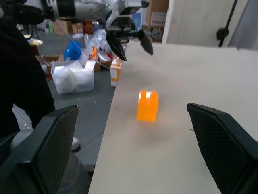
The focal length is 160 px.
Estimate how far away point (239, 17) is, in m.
0.879
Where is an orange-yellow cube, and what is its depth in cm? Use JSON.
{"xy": [147, 106], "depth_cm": 24.3}
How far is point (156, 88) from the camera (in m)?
0.350
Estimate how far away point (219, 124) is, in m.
0.070
